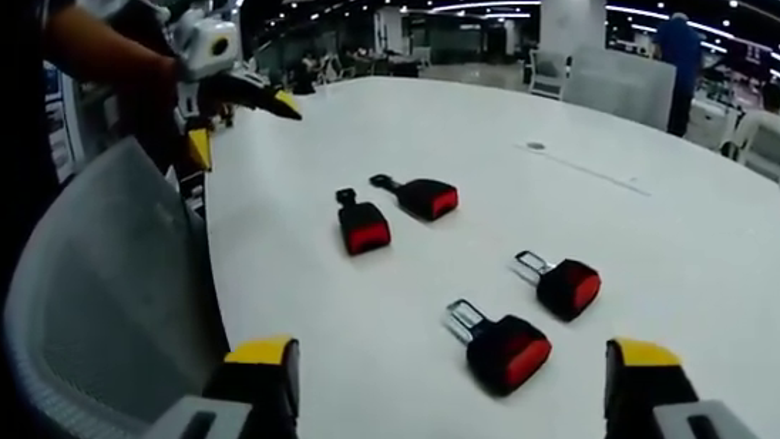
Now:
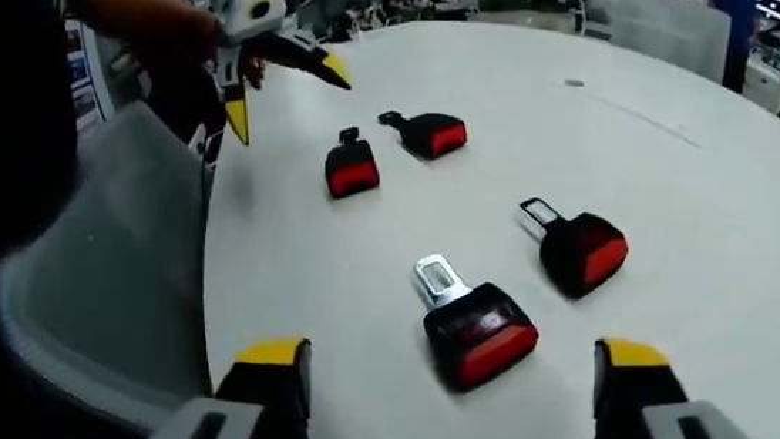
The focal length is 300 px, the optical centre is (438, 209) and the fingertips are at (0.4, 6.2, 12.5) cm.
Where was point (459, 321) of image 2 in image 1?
[497, 341]
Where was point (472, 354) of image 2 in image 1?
[511, 364]
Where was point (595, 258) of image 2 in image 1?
[580, 290]
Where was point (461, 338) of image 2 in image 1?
[502, 353]
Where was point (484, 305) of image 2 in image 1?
[513, 329]
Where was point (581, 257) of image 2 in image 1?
[571, 290]
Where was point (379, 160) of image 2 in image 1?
[390, 222]
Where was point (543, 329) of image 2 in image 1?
[553, 343]
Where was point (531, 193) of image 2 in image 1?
[520, 246]
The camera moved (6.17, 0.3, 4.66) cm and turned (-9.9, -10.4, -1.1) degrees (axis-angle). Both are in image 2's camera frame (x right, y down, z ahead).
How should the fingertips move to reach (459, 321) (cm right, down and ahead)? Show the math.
In image 1: (497, 341)
Lens distortion: small
Without the rotation = (497, 341) rotated by (9.9, 10.4, 1.1) degrees = (549, 289)
Disparity in x = 549 - 459 = 90 px
Pixels from centre = 549 - 438 = 111 px
Depth = (focal length * move right - pixels from centre * move ahead) / disparity = (300 * 6.17 - 111 * 4.66) / 90 = (1851 - 517.26) / 90 = 1333.74 / 90 = 14.8 cm
Right of the camera ≈ 1.1 cm
Down from the camera ≈ 5.8 cm
Offset = (right, down, depth) - fingertips = (1.1, 5.8, 14.8) - (0.4, 6.2, 12.5) = (0.7, -0.4, 2.3) cm
Between the fingers? no
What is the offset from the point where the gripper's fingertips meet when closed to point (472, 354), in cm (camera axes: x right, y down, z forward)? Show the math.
In image 1: (511, 364)
Lens distortion: too large to triangulate
Depth by eye ≈ 12.5 cm
Right of the camera ≈ 1.6 cm
Down from the camera ≈ 6.6 cm
Offset = (right, down, depth) - fingertips = (1.6, 6.6, 12.5) - (0.4, 6.2, 12.5) = (1.2, 0.4, 0.0) cm
Between the fingers? yes
